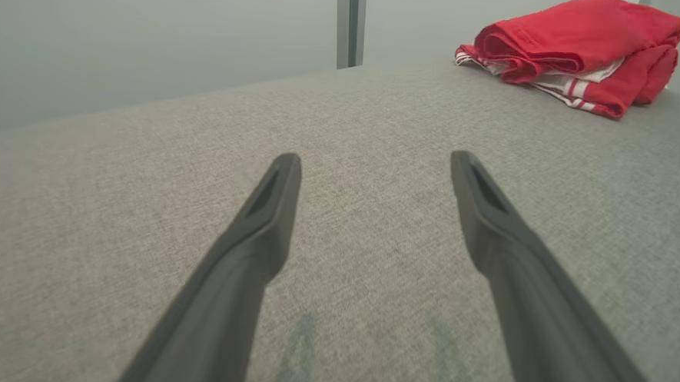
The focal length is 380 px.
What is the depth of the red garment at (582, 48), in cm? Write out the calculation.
Actual size ≈ 18.0 cm
Opposite edges: (495, 23), (672, 74)
Size in the image = √((672 − 495)² + (74 − 23)²) = 184 px
Distance from the camera = focal length × actual size / size in the image = 380 × 18.0 / 184 = 37.2 cm
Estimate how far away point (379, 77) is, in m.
0.37
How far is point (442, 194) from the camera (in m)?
0.20
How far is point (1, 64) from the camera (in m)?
0.45
